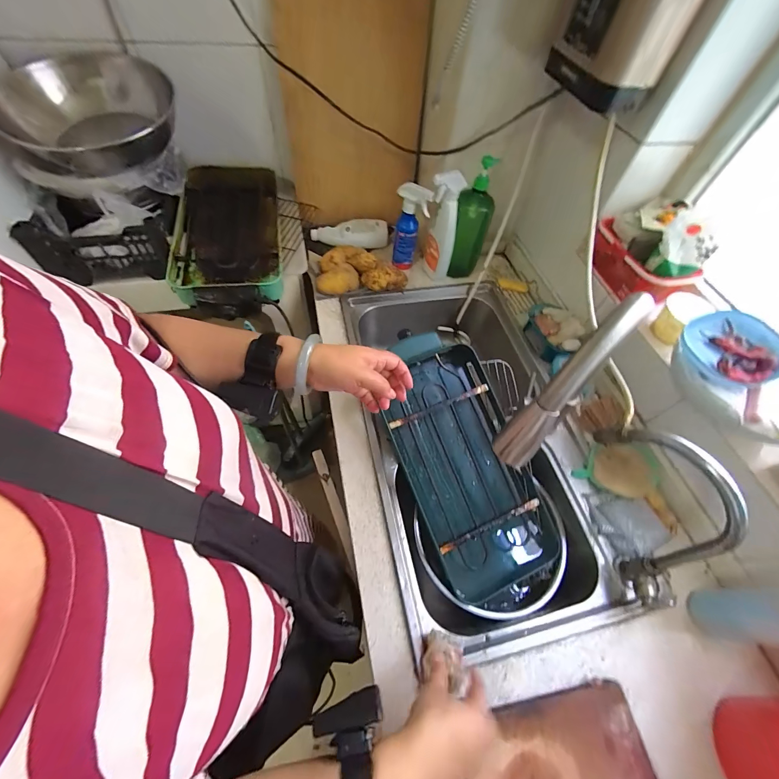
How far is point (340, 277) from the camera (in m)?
0.833
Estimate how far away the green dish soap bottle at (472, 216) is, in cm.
85.1
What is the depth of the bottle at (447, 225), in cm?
84.5
